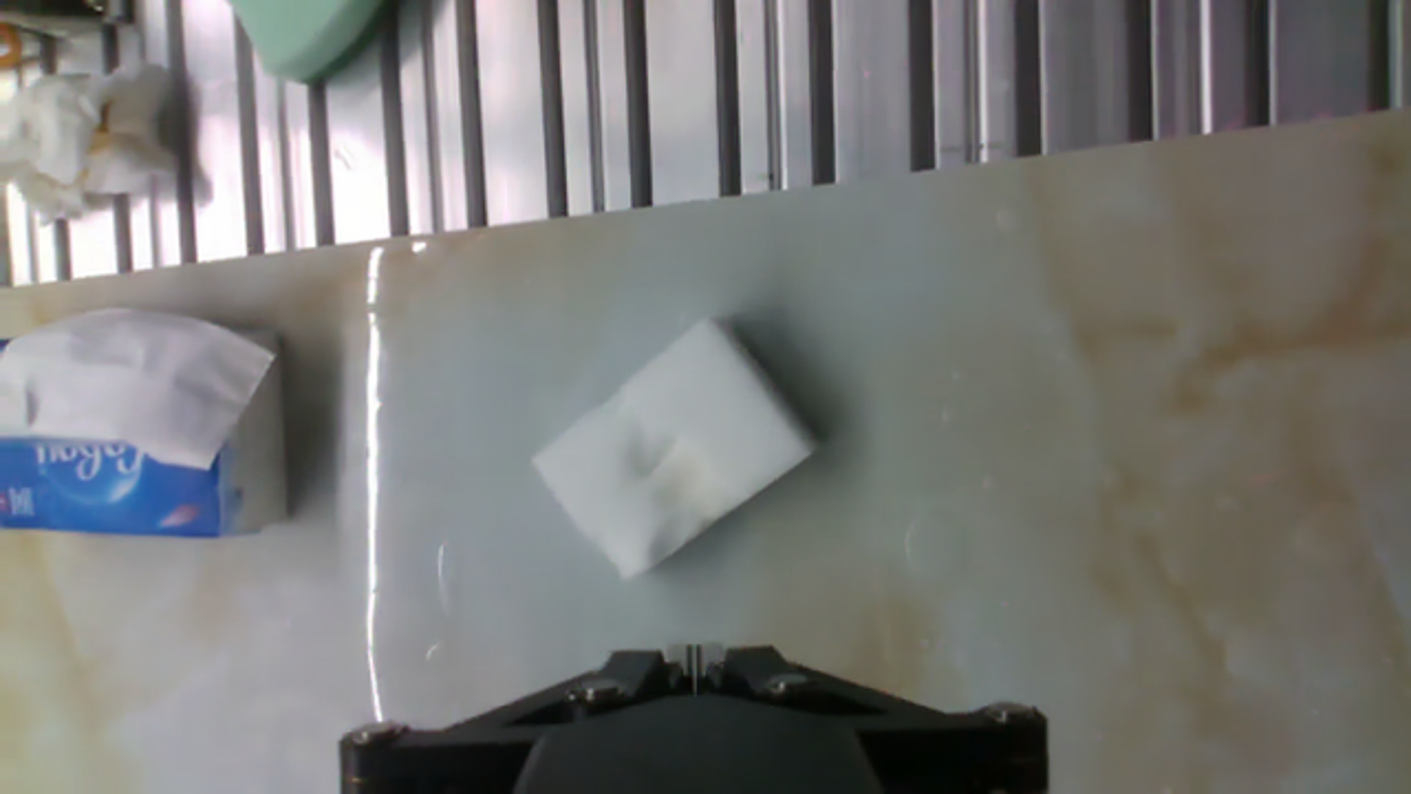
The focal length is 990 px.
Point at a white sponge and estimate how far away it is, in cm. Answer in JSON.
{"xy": [693, 437], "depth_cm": 40.3}
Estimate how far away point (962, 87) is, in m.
0.393
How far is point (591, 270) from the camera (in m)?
0.438
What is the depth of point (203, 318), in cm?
49.3
